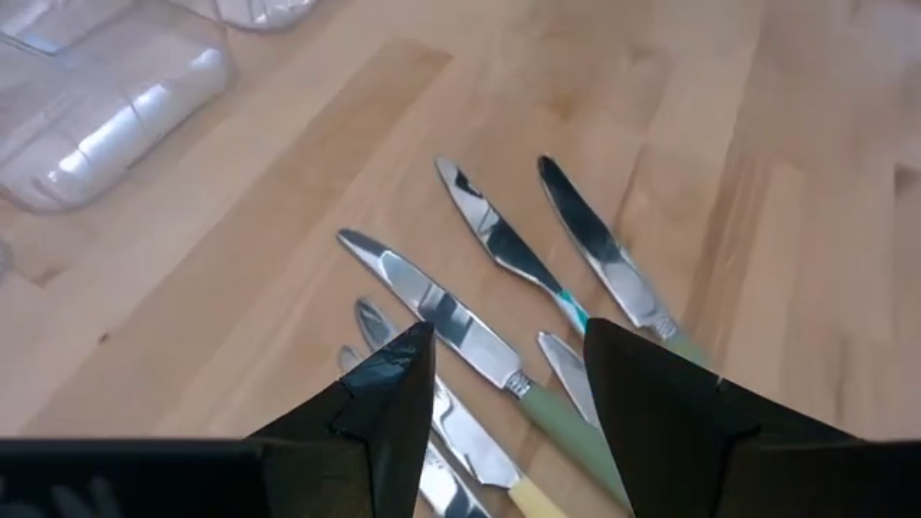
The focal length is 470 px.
[request] Is the blue-patterned knife located at (x=507, y=245) inside 20 centimetres of the manipulator's finger tips? Write 1 for yes and 0 for no.
[reply] 1
[request] how far ahead along the gripper direction is the green-handled knife located at (x=475, y=343)
Measure in centimetres. A rough figure will do. Don't use digits.
[reply] nine centimetres
